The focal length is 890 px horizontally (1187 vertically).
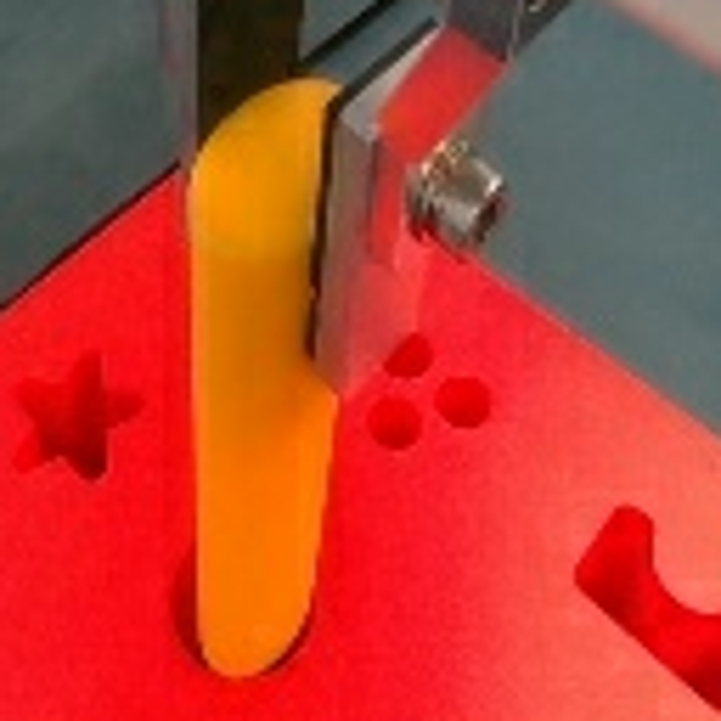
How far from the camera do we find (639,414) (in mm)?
248

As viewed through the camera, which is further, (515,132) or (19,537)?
(515,132)

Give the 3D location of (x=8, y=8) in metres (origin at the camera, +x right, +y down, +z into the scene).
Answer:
(-0.135, -0.101, 0.330)

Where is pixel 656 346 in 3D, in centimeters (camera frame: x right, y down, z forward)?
(10.5, -0.3, 33.5)

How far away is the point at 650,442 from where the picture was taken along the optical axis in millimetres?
242

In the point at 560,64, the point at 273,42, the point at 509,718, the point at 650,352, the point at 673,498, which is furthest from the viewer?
the point at 560,64

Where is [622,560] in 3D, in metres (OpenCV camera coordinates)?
(0.067, 0.039, 0.237)

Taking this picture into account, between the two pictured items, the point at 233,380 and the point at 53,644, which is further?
the point at 53,644

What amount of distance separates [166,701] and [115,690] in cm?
1.2

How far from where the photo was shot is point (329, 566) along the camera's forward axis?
0.215m

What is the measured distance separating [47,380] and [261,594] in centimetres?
10.1

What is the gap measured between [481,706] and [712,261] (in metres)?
0.213

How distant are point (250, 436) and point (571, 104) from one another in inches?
11.94

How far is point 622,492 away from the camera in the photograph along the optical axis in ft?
0.765

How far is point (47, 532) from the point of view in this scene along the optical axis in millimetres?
215

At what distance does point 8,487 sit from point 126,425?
34 mm

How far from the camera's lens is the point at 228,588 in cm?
17.6

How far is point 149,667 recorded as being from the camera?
7.76 inches

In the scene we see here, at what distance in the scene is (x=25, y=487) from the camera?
0.222m

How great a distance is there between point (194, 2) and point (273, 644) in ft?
0.356

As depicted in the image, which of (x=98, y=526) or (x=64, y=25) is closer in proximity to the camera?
(x=98, y=526)

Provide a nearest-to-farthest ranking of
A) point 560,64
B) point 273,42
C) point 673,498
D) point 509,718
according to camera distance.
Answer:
point 273,42 < point 509,718 < point 673,498 < point 560,64

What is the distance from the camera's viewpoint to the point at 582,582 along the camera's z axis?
23.3 cm
